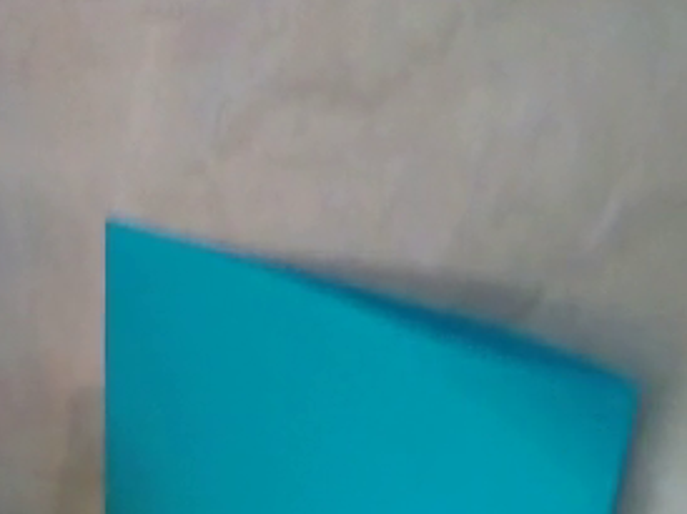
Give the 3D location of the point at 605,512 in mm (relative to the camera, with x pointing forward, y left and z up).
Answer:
(119, -30, -30)

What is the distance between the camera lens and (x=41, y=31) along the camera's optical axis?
17.0cm

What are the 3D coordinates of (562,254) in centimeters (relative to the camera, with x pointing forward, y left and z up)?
(11.8, -2.4, 0.0)

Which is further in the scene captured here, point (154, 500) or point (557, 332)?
point (154, 500)

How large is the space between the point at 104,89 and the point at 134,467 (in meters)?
0.067

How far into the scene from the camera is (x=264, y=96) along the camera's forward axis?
5.56 inches

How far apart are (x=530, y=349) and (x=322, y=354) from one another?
32 millimetres

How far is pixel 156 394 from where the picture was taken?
0.166 meters

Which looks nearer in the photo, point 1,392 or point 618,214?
point 618,214

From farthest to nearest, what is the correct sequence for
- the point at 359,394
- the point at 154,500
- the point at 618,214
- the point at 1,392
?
the point at 1,392 → the point at 154,500 → the point at 359,394 → the point at 618,214

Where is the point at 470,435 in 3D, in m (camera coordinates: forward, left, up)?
(0.128, -0.016, -0.023)

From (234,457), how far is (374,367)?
0.112ft

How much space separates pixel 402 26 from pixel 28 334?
0.335ft

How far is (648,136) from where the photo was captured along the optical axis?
0.111m

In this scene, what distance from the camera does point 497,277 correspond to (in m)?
0.124

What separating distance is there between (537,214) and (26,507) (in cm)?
13.3

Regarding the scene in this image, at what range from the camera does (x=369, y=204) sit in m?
0.133

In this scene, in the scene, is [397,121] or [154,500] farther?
[154,500]

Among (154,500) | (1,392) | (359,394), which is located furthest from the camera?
(1,392)

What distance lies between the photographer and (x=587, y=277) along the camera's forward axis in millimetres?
117

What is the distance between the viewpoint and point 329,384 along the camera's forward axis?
0.142m

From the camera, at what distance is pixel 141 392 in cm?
16.9
